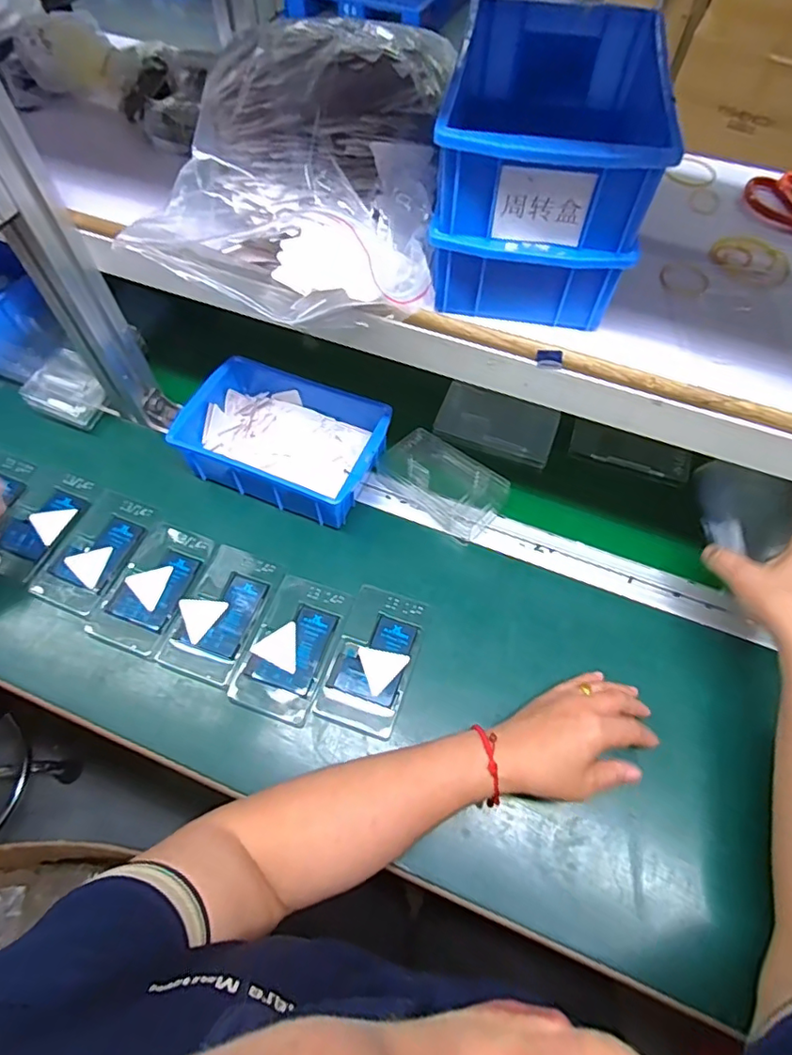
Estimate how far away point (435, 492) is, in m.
0.587
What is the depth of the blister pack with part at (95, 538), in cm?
55.7
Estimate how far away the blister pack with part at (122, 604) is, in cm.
54.0
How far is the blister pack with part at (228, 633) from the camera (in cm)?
52.3
